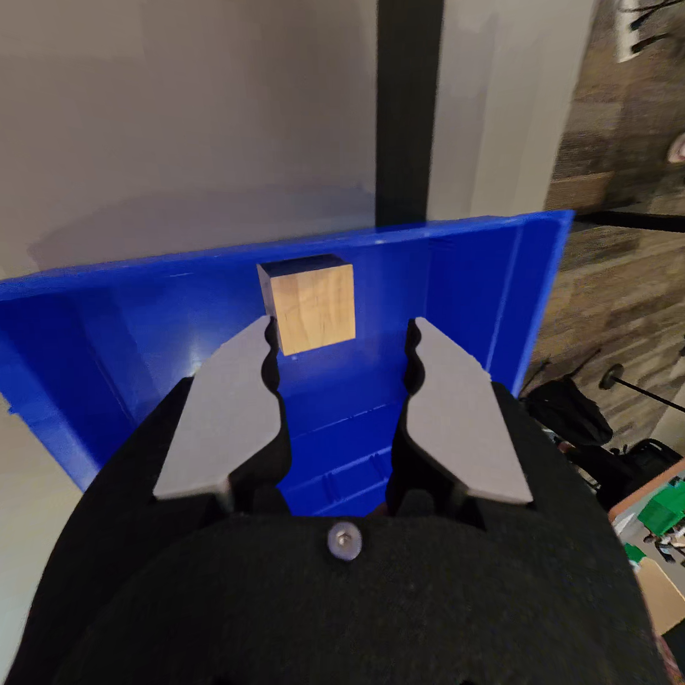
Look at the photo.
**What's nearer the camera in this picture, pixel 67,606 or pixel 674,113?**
Should be pixel 67,606.

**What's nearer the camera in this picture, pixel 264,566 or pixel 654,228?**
Should be pixel 264,566.

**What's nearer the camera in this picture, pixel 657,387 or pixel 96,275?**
Should be pixel 96,275.

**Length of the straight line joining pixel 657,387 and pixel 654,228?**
Best guess: 2.811m.

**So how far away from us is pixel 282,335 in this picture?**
About 0.175m from the camera.

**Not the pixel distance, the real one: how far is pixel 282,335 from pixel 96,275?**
Around 0.097m, point to point.

